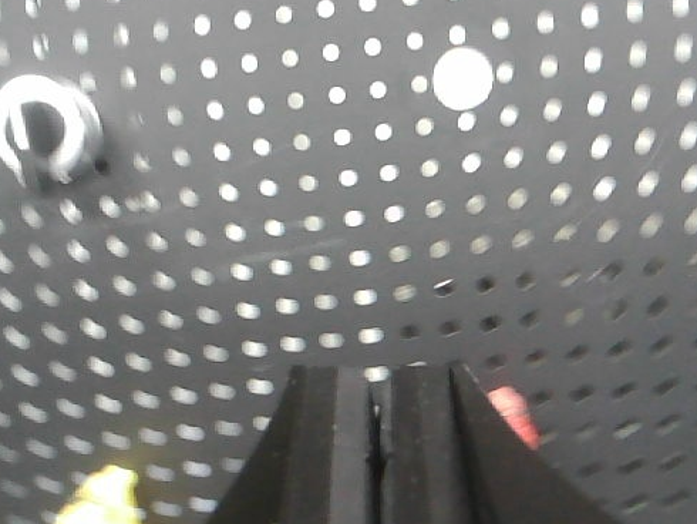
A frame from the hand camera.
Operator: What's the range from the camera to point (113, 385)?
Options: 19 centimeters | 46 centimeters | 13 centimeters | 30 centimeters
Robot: 30 centimeters
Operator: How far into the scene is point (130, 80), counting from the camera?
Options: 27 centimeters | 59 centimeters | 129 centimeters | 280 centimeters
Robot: 27 centimeters
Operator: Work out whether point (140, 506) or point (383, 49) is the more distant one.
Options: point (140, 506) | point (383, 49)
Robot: point (140, 506)
